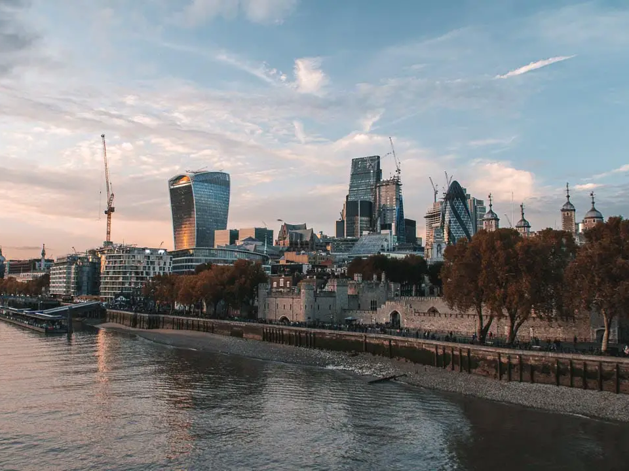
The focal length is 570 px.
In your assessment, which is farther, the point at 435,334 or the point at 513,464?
the point at 435,334

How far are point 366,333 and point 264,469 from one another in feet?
133

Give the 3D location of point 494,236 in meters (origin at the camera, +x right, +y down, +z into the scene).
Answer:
(18.67, 0.11, 59.53)

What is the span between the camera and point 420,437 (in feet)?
110

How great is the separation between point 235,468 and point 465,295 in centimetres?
3772

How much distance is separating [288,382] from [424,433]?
18.9 meters

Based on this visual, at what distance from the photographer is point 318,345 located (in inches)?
2914

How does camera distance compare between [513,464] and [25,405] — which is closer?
[513,464]

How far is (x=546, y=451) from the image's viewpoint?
3108cm

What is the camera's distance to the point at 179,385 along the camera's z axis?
4870 cm

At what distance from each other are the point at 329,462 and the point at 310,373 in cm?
2698

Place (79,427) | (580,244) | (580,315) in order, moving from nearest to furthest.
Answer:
(79,427)
(580,315)
(580,244)

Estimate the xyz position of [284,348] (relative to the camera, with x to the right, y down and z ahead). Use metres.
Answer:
(-4.01, 14.94, 74.68)

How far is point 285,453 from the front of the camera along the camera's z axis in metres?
30.8

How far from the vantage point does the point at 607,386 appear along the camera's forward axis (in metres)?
42.1

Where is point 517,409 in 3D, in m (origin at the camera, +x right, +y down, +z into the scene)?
(14.34, 12.32, 40.59)

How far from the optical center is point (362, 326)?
78715 mm

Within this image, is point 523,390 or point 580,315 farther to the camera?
point 580,315

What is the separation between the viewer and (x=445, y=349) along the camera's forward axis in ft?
184

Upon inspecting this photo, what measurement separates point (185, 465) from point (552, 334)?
46994 millimetres

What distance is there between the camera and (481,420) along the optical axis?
37264 mm

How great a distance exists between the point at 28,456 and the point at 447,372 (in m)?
36.3

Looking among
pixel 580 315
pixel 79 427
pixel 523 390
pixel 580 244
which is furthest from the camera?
pixel 580 244
